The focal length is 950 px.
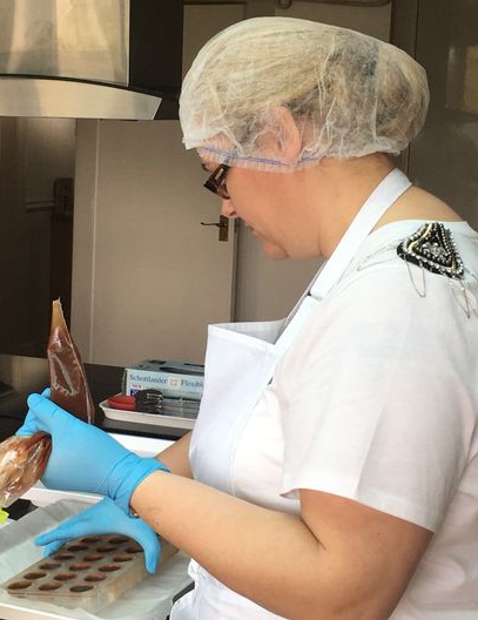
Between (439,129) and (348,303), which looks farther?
(439,129)

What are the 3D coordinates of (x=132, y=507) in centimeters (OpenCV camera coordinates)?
(-12, 21, 102)

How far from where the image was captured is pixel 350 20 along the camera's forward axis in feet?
13.1

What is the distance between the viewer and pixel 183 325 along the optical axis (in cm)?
475

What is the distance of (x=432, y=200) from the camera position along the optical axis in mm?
1068

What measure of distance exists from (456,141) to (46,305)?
137 inches

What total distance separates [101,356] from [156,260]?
1.92 ft

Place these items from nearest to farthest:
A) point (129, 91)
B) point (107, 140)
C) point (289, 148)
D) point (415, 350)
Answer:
1. point (415, 350)
2. point (289, 148)
3. point (129, 91)
4. point (107, 140)

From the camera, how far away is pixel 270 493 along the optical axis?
102cm

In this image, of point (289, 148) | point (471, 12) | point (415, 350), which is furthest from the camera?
point (471, 12)

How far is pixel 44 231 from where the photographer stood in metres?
6.33

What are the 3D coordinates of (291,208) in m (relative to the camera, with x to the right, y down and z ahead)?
(0.06, -0.11, 1.06)

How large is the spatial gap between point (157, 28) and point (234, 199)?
1.20 metres

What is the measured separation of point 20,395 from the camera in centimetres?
232

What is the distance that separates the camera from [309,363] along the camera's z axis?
3.00ft

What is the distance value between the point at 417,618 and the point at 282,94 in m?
0.57

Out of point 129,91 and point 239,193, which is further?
point 129,91

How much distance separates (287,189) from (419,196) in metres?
0.15

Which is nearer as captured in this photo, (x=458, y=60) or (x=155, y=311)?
(x=458, y=60)

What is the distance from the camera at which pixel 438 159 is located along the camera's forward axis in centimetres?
364

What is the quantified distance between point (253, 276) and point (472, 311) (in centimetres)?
369

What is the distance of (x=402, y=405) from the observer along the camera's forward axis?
33.1 inches

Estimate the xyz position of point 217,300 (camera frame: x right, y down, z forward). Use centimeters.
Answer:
(-10, -5, 464)
